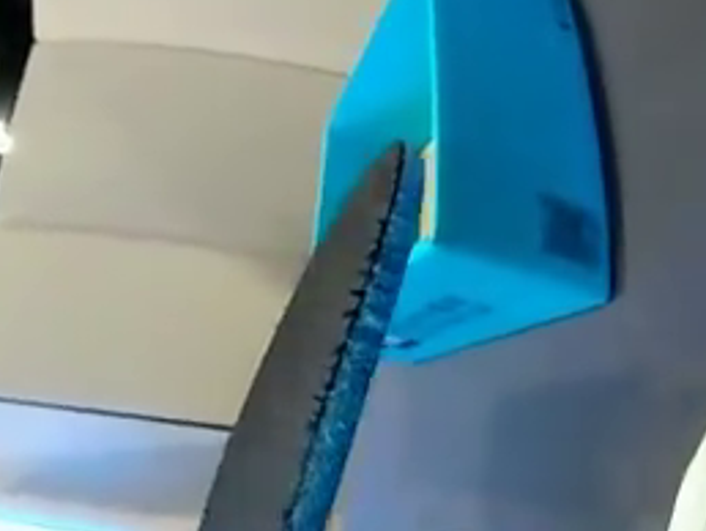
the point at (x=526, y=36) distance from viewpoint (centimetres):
43
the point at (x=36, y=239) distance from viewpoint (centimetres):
187
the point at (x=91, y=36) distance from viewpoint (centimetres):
211
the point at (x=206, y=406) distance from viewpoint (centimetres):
170
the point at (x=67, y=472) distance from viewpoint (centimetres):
161
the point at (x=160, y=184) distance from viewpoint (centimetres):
204
